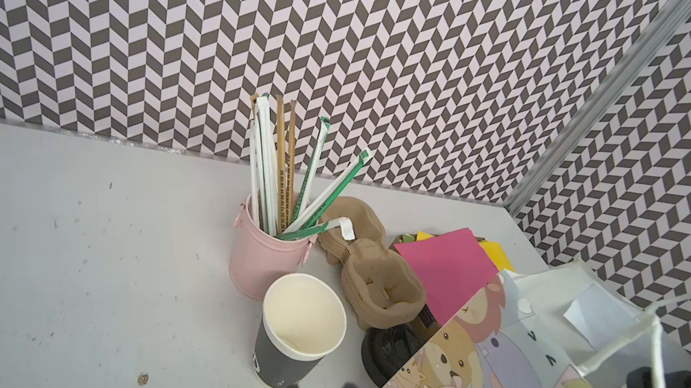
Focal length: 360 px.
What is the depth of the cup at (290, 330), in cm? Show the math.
True size ≈ 8.5 cm
Edge pixels: (260, 325), (341, 340)
Apparent size = √((341 - 260)² + (340 - 325)²) = 82 px
Depth = focal length × true size / apparent size = 360 × 8.5 / 82 = 37.3 cm
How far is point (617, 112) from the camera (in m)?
0.79
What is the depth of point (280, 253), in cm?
44.0
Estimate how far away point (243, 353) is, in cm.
43.1
